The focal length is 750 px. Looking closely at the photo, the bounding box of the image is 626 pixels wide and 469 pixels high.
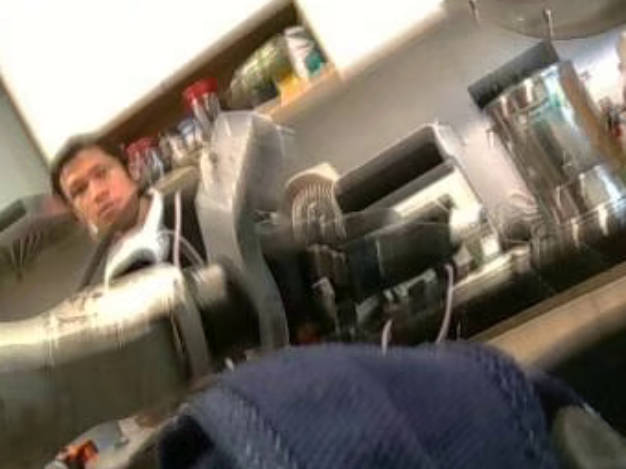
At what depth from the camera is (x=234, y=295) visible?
318mm

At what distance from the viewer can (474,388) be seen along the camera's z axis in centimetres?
7.9

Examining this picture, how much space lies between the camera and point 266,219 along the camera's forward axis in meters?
0.328

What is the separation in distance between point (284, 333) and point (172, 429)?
0.787ft

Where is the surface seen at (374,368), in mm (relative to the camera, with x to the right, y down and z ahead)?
(7, 15, 83)

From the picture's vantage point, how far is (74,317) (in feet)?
1.047

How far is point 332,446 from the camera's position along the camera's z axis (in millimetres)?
69

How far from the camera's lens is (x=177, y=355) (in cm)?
31.1

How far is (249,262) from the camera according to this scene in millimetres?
318

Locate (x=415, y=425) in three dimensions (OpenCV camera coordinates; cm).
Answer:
(1.0, 1.9, 7.6)

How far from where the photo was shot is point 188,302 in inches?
12.39

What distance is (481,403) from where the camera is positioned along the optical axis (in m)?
0.077

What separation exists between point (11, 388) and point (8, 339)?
2.2cm

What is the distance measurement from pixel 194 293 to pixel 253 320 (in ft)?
0.089

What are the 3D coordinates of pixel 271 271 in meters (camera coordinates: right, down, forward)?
(-0.018, 0.016, 0.331)
